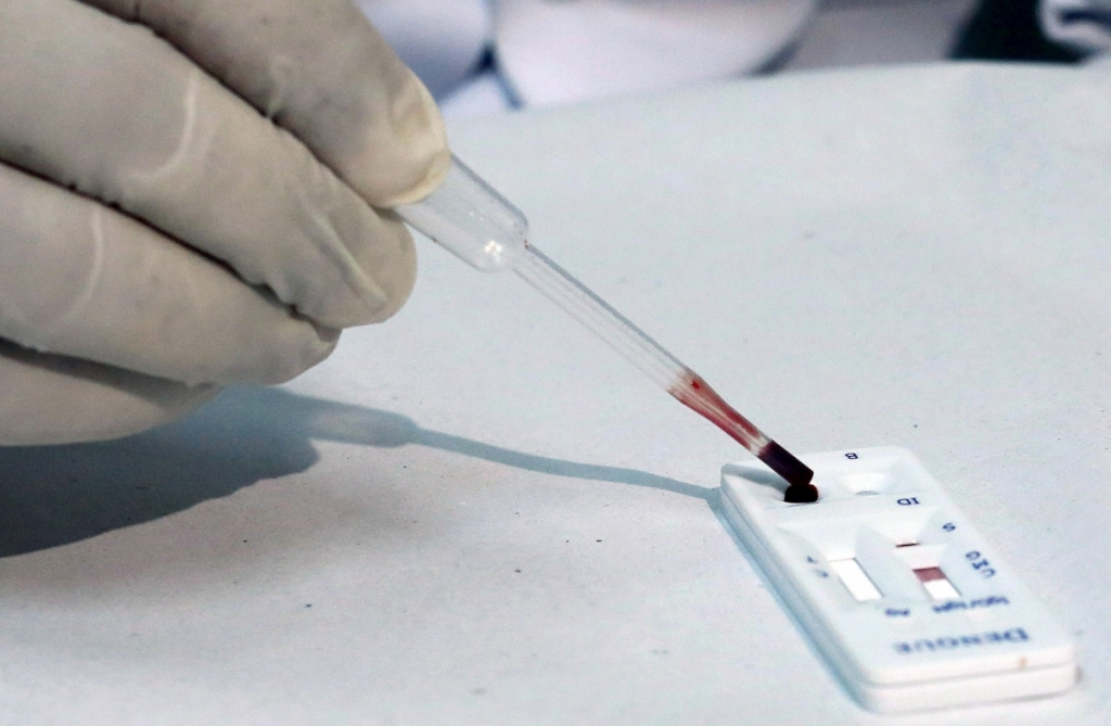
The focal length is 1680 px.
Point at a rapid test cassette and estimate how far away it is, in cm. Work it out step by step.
Position in the image: (897, 585)
Endpoints: (731, 465), (1058, 691)
Apparent size = sqrt((1058 - 731)**2 + (691 - 465)**2) = 397 px
Physical size ~ 5.4 cm
Distance from the camera = focal length * physical size / apparent size = 1680 * 5.4 / 397 = 22.9 cm
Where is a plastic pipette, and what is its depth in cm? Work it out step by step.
Position in the image: (511, 247)
Endpoints: (434, 191), (815, 488)
Apparent size = sqrt((815 - 434)**2 + (488 - 191)**2) = 483 px
Physical size ~ 7.2 cm
Distance from the camera = focal length * physical size / apparent size = 1680 * 7.2 / 483 = 25.0 cm
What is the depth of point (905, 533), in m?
0.24
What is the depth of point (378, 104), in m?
0.23
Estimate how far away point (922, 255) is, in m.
0.34
